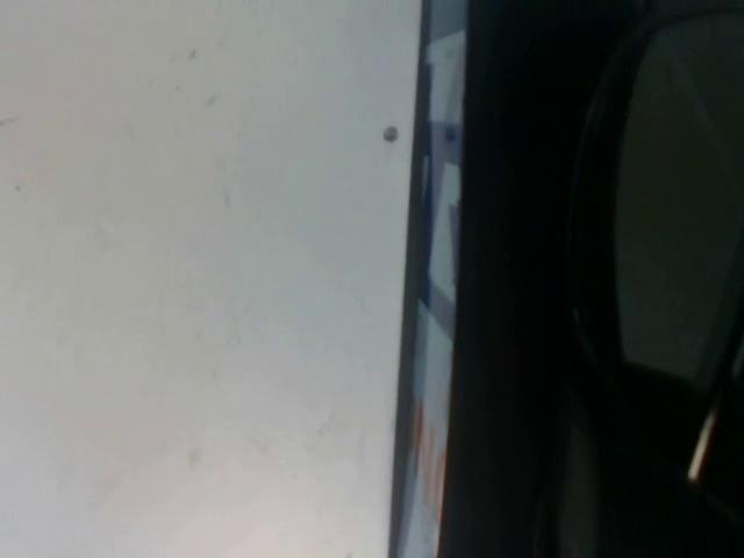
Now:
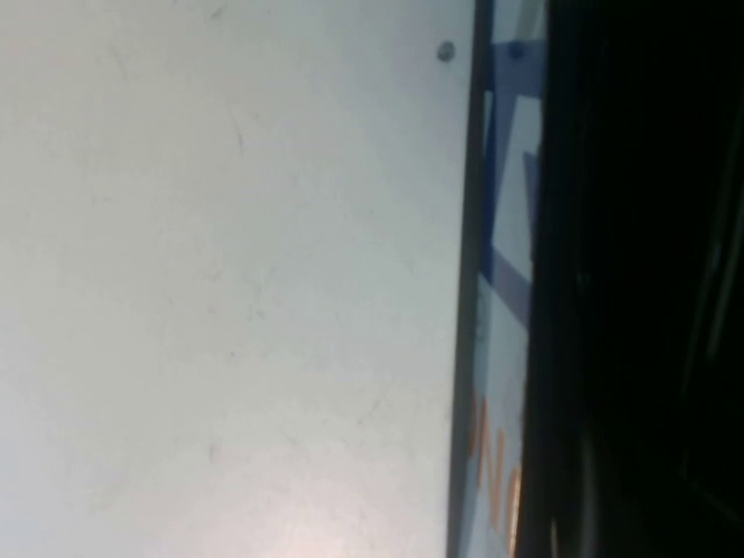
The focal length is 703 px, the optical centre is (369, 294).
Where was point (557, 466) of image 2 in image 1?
[476, 449]
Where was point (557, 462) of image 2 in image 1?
[476, 445]
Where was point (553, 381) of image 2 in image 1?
[473, 382]
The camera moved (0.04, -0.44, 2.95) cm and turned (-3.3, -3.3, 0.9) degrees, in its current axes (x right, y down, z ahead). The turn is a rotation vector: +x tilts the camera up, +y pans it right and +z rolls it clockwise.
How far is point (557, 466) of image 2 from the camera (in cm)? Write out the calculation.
Same point in image 1: (476, 449)
Lens distortion: small
With the camera's turn undone = (476, 449) rotated by (3.3, 3.3, -0.9) degrees = (519, 406)
Parallax in y = 406 − 466 = -60 px
Pixels from centre = 406 − 294 = 112 px
Depth = (focal length × move down − pixels from centre × move ahead) / parallax = (703 × (-0.44) − 112 × 2.95) / (-60) = (-309.32 − 330.4) / (-60) = -639.72 / (-60) = 10.7 cm
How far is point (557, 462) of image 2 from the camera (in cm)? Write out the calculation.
Same point in image 1: (476, 445)
Lens distortion: small
With the camera's turn undone = (476, 445) rotated by (3.3, 3.3, -0.9) degrees = (519, 402)
Parallax in y = 402 − 462 = -60 px
Pixels from centre = 402 − 294 = 108 px
Depth = (focal length × move down − pixels from centre × move ahead) / parallax = (703 × (-0.44) − 108 × 2.95) / (-60) = (-309.32 − 318.6) / (-60) = -627.92 / (-60) = 10.5 cm
